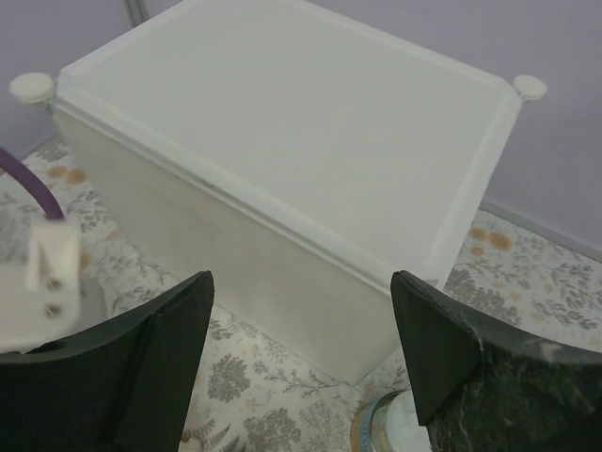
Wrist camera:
Quick one: fingertip distance to the white lid at (x=340, y=131)?
=> 22.1 cm
What is the separation between the fingertips and the round corner knob at (x=32, y=88)?
=> 34.2 cm
